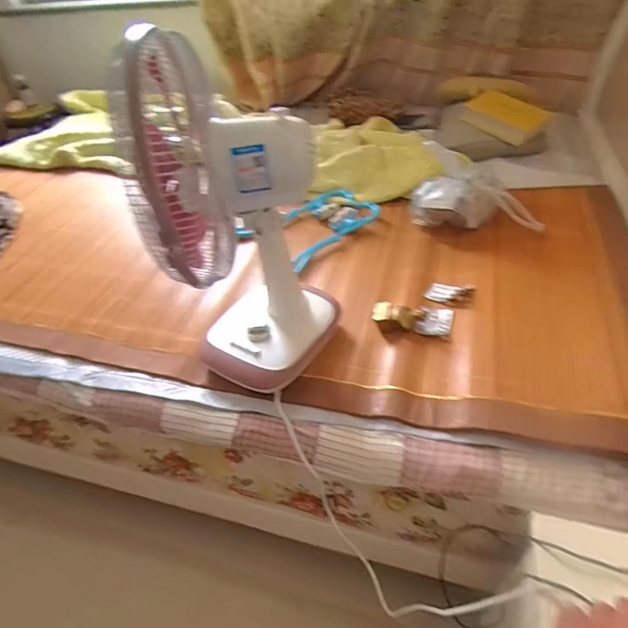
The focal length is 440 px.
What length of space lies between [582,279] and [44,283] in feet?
3.940

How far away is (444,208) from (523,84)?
1.054 m

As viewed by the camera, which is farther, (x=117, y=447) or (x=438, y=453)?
(x=117, y=447)

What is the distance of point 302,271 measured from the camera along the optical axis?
1.008 meters

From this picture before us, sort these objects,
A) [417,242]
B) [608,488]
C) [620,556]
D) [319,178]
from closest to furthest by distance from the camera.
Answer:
[620,556]
[608,488]
[417,242]
[319,178]

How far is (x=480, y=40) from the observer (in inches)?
63.78

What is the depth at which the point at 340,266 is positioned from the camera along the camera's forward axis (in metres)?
1.028

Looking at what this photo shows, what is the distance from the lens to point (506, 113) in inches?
51.85

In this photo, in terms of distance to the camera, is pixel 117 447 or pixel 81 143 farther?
pixel 81 143

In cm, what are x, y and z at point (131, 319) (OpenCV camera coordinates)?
(-38.6, 1.1, 92.9)

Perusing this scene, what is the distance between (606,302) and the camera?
811mm

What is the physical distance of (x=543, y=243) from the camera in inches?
38.35

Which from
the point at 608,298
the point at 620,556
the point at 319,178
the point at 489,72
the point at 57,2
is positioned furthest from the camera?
the point at 57,2

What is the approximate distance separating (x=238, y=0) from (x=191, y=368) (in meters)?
1.483

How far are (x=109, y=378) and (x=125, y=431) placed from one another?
10.6 cm

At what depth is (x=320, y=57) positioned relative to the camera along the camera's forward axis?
5.624 feet

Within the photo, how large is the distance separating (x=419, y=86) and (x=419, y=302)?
1.247 meters

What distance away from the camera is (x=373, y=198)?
129.0 cm

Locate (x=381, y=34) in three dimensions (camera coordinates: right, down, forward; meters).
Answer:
(0.252, -1.039, 1.630)

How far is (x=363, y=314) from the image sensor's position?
0.891m

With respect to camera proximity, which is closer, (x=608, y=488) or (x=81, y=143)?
(x=608, y=488)

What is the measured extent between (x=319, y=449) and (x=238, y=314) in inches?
12.24

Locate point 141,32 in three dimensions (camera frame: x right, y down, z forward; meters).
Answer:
(-0.210, -0.343, 0.533)
